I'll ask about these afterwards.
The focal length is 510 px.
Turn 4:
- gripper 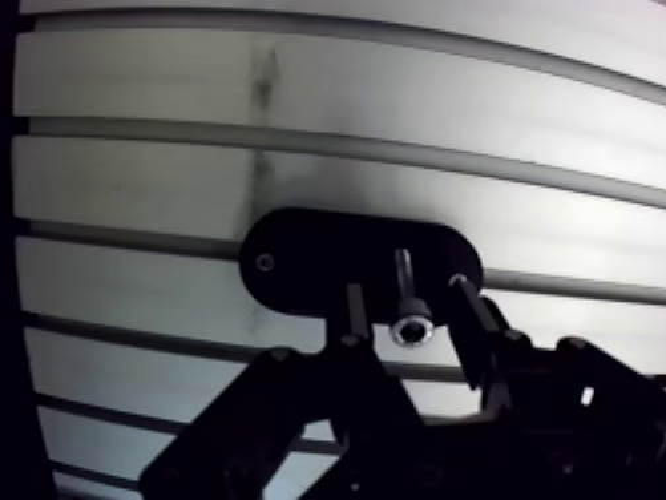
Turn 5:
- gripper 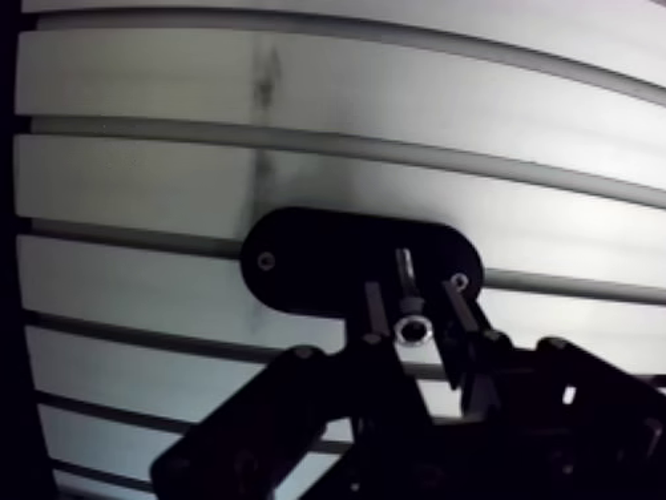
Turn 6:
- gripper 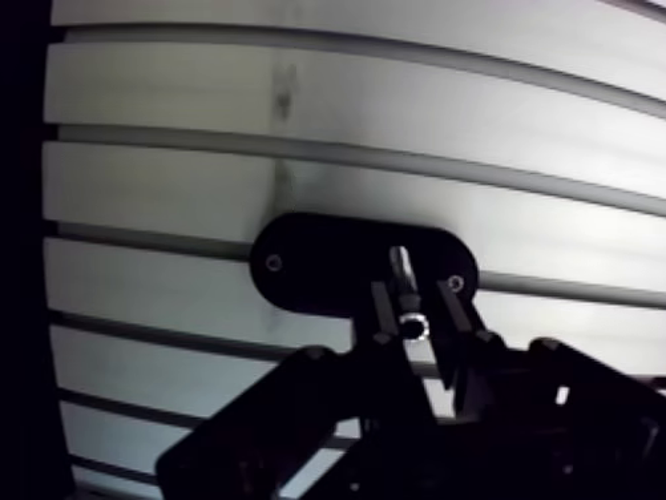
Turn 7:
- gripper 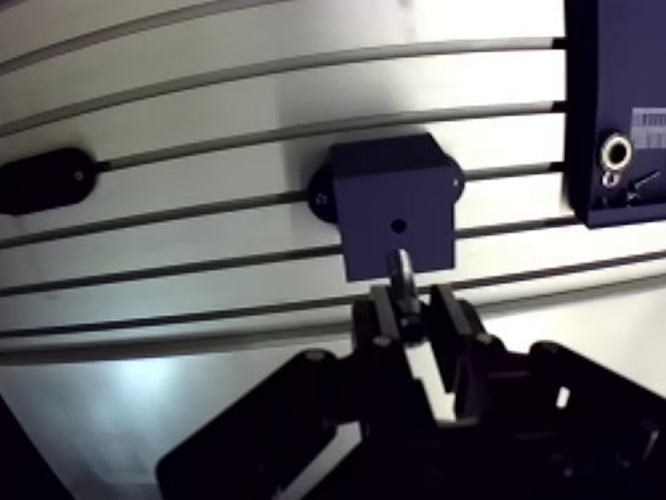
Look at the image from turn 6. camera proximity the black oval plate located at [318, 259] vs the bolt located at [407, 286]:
The bolt.
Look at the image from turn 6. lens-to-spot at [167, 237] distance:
24.2 cm.
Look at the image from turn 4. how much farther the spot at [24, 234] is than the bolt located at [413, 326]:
4.2 cm.
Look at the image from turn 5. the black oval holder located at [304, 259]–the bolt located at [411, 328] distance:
5.6 cm.
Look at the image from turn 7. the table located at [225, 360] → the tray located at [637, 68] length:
43.2 cm.
